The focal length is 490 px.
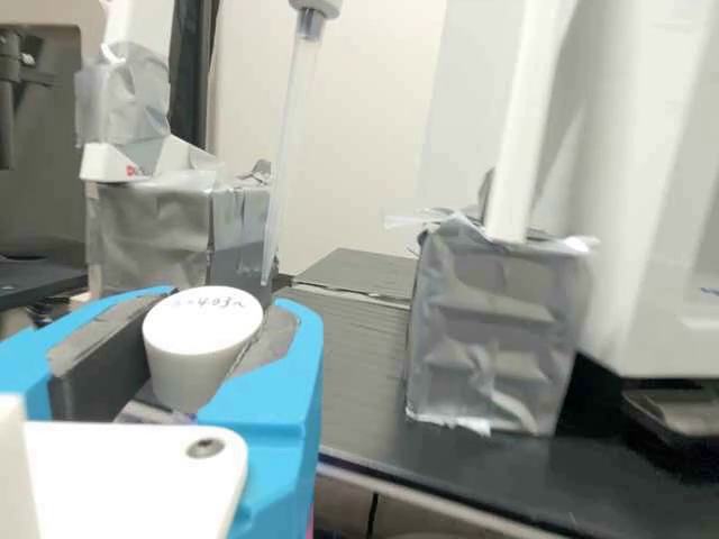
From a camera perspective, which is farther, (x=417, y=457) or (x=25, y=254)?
(x=25, y=254)

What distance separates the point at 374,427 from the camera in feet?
0.910

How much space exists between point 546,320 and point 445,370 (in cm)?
6.3

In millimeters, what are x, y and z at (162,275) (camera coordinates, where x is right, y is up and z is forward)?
(-138, -4, 337)

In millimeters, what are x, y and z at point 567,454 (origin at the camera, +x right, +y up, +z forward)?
(112, -102, 273)

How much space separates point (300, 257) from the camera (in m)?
1.317

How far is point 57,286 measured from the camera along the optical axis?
390 millimetres

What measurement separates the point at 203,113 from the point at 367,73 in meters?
0.458

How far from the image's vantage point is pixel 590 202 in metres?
0.311

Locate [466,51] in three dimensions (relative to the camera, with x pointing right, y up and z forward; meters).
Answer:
(0.096, 0.205, 0.462)

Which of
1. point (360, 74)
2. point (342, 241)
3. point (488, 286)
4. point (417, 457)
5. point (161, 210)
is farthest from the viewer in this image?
point (342, 241)

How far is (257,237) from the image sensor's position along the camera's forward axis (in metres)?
0.387

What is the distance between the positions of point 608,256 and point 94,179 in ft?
1.059

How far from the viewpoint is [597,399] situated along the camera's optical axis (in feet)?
1.111

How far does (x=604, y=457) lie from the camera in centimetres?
27.4

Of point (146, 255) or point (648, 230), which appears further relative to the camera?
point (146, 255)

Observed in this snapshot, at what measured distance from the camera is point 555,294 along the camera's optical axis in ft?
0.886

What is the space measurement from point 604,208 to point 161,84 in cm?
30.6

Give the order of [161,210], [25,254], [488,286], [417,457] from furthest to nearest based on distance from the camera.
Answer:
1. [25,254]
2. [161,210]
3. [488,286]
4. [417,457]

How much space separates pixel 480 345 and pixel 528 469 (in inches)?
2.68

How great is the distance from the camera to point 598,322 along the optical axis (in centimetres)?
29.7

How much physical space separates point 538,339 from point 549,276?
37mm
